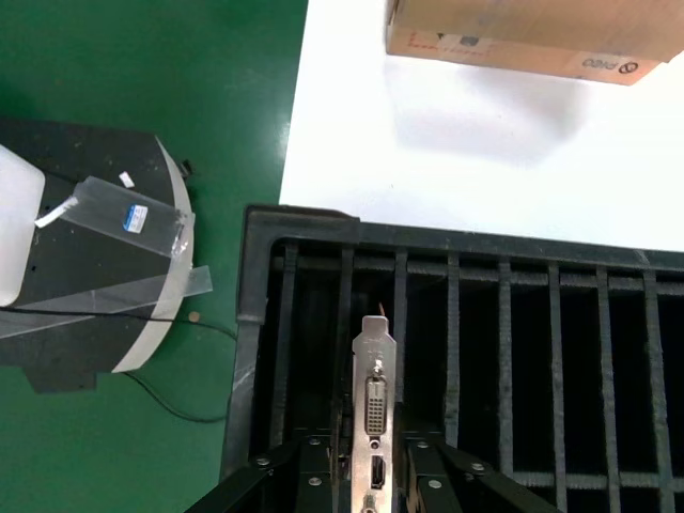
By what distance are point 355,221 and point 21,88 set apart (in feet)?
4.320

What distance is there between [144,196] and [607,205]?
0.853 m

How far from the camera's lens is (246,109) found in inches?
46.79

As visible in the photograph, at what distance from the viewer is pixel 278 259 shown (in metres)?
0.294

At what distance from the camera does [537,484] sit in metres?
0.292

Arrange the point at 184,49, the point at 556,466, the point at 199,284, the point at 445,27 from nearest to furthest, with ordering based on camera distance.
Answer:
the point at 556,466, the point at 445,27, the point at 199,284, the point at 184,49

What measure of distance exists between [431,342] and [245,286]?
0.159 meters

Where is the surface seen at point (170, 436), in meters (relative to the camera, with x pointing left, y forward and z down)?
(0.437, 1.046, 0.446)

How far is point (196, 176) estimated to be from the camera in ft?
3.721

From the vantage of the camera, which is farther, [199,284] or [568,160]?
[199,284]

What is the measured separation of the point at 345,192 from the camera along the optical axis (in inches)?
17.69

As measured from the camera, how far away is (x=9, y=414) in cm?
101.6

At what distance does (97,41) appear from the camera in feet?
3.859

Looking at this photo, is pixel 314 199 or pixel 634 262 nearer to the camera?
pixel 634 262

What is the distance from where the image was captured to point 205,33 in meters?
1.218

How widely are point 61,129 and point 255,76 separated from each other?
0.532 metres

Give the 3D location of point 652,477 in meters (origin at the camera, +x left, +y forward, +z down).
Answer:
(-0.224, 0.301, 0.159)

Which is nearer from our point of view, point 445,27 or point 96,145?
point 445,27

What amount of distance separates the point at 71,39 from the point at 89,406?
1.010 meters

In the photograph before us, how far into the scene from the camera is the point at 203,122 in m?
1.166

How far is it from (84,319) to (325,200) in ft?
2.208

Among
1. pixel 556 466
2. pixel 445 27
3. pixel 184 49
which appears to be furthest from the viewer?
pixel 184 49

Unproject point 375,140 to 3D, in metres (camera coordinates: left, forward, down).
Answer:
(-0.035, 0.464, -0.131)
